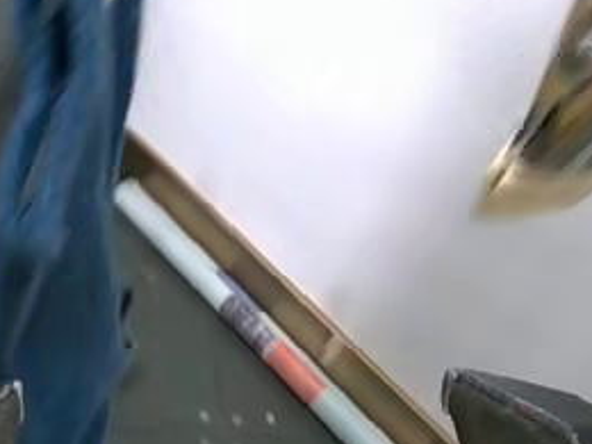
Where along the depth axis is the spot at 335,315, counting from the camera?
about 124 cm
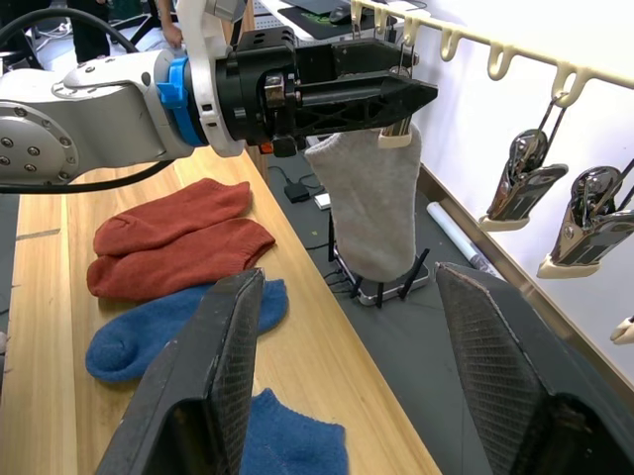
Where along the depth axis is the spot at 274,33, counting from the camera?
about 22 cm
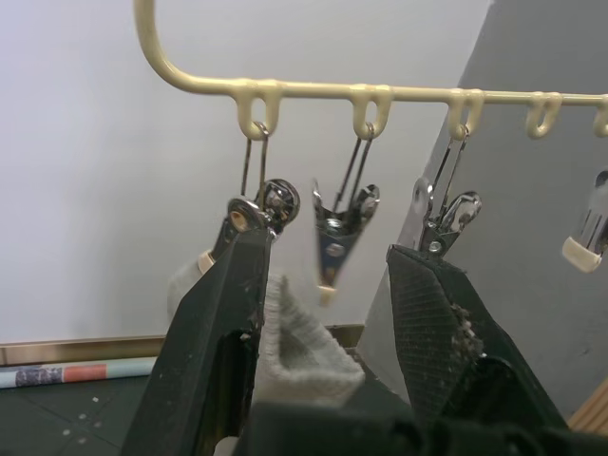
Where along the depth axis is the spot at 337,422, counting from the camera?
about 5 cm
